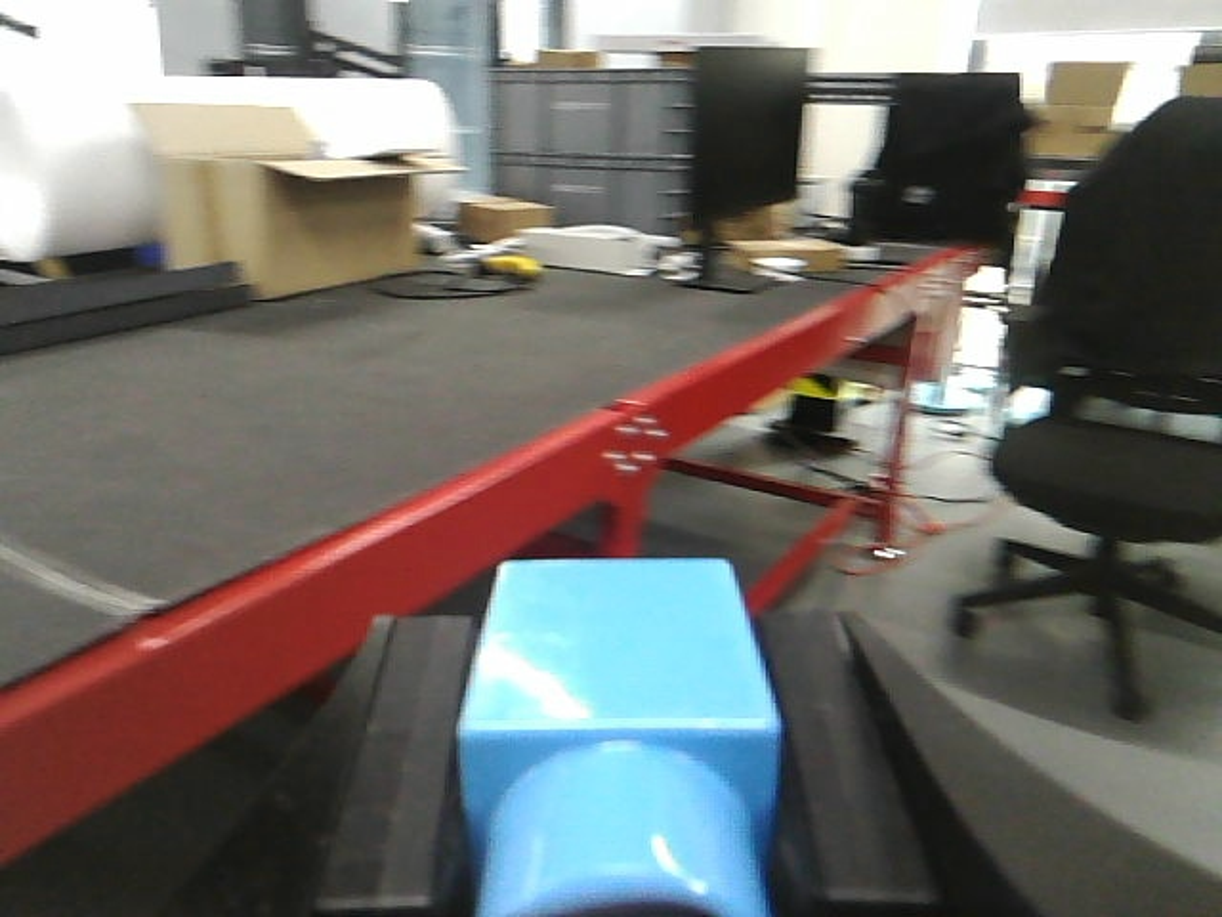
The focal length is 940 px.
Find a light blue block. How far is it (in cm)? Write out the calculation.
Pixel: (621, 725)
Edge pixels: (459, 738), (779, 738)
Apparent span = 779 - 459 = 320 px
Real span ~ 3.1 cm
Distance from the camera = focal length * real span / apparent span = 940 * 3.1 / 320 = 9.1 cm
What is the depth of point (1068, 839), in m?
0.07
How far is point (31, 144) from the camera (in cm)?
177.2
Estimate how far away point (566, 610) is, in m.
0.11
